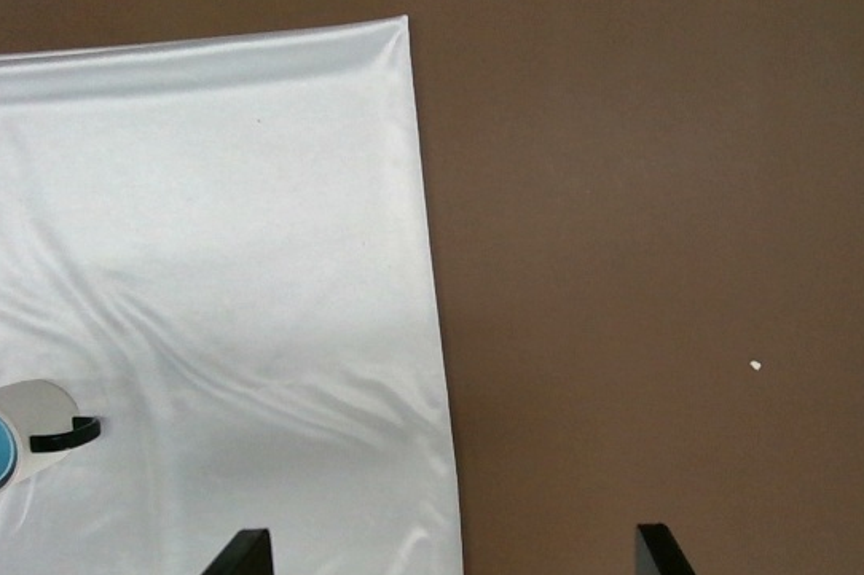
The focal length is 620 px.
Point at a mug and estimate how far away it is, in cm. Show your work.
Location: (32, 403)
Opposite edges: (2, 387), (45, 467)
Apparent span = √((45 - 2)² + (467 - 387)²) = 91 px
Physical span ≈ 8.1 cm
Distance from the camera = focal length · physical span / apparent span = 620 · 8.1 / 91 = 55.2 cm
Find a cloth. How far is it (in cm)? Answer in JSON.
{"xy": [223, 246], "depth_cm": 59.0}
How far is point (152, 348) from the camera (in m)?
0.601
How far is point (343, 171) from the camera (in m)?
0.580
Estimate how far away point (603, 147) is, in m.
0.575
